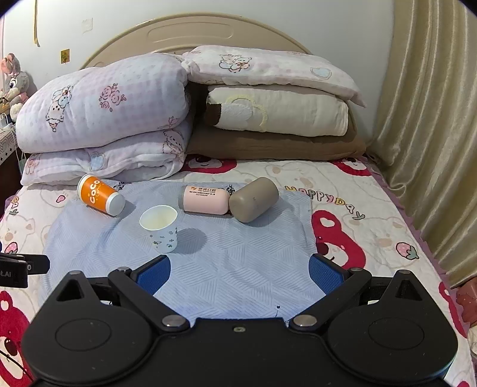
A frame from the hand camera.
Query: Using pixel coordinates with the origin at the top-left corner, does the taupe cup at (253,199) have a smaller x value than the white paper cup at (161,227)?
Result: No
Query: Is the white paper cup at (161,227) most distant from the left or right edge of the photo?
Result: Right
